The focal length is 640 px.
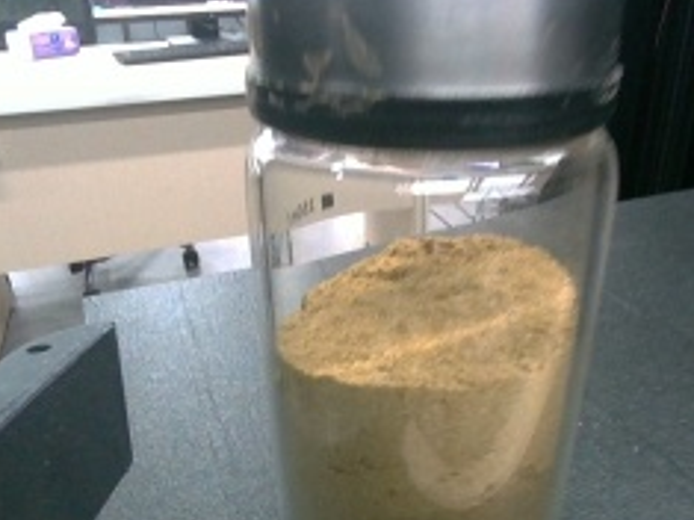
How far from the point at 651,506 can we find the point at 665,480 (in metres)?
0.02

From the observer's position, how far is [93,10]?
1.90 meters

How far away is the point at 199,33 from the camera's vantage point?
6.068 feet

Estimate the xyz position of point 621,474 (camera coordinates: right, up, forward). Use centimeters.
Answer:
(14.9, -11.6, 33.3)

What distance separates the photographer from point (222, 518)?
327 millimetres

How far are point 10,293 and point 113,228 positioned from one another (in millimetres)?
731

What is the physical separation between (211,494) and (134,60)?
146.4 centimetres

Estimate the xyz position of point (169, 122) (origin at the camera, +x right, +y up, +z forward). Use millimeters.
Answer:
(-407, 316, 1521)

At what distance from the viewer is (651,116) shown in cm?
135.9

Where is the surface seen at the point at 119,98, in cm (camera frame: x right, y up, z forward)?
(-50.1, 35.5, 146.4)

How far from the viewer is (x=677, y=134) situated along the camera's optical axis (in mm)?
1325

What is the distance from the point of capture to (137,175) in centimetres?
155.4

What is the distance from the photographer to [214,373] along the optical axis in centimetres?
44.9

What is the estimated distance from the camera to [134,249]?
1.63 metres

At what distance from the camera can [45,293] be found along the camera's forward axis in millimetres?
2170

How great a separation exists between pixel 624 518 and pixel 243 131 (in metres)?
1.39
